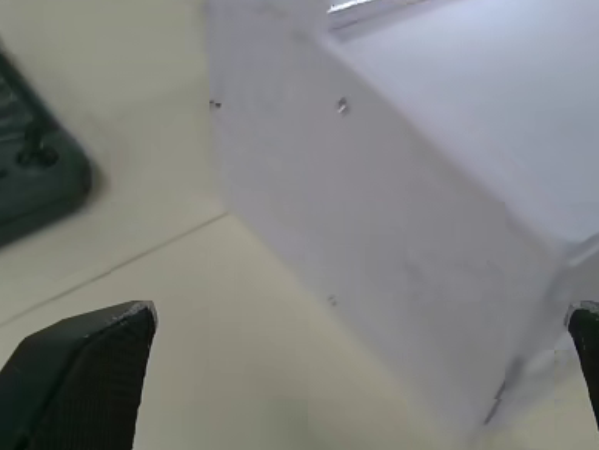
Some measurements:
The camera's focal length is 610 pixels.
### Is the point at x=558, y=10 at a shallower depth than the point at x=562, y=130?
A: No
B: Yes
A: No

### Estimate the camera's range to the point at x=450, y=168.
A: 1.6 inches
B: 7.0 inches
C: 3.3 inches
B: 7.0 inches

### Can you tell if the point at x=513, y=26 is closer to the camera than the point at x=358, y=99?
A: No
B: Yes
A: No

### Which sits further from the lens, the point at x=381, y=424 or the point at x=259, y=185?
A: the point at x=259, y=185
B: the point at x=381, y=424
A: the point at x=259, y=185

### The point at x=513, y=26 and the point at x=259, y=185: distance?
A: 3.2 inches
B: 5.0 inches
B: 5.0 inches

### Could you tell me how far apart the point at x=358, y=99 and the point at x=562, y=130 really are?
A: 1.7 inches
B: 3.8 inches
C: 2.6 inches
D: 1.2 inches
C: 2.6 inches

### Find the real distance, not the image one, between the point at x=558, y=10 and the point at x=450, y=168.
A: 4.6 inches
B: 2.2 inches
A: 4.6 inches

